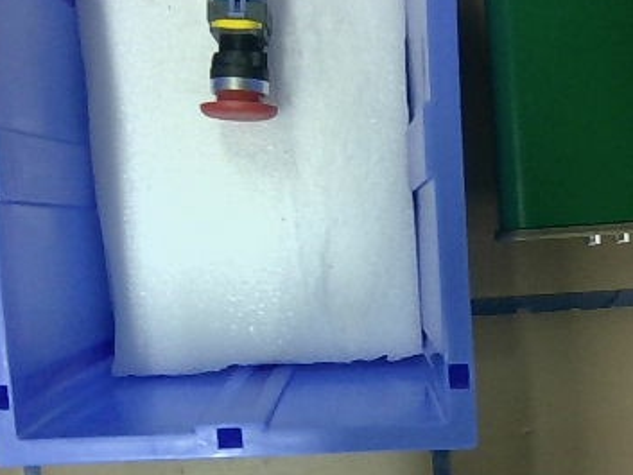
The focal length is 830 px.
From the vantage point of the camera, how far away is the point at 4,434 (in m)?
0.343

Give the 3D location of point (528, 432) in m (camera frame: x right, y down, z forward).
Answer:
(0.121, 0.112, 0.468)

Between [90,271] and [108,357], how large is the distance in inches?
1.90

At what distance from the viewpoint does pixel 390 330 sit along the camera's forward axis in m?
0.439

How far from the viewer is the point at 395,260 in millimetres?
439

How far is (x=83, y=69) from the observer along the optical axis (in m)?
0.449

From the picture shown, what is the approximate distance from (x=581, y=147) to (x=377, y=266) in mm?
118

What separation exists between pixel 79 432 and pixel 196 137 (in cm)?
16.8

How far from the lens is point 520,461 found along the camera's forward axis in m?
0.468

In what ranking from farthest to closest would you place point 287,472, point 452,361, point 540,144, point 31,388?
point 287,472, point 540,144, point 31,388, point 452,361

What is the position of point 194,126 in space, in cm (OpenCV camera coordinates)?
(-6.4, -5.8, 44.4)

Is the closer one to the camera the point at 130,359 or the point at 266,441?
the point at 266,441

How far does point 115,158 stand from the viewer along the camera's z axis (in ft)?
1.460

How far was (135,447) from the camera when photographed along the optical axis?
341mm

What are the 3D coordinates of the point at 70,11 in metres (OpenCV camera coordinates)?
(-0.128, -0.117, 0.445)

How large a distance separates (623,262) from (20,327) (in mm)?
318

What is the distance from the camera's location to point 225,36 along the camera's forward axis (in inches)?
16.02

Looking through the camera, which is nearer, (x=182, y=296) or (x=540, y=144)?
(x=540, y=144)

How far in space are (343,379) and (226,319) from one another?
0.071 meters

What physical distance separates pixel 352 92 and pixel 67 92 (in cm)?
14.5

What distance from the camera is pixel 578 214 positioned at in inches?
15.45

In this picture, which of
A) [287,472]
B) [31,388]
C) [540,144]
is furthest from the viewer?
[287,472]
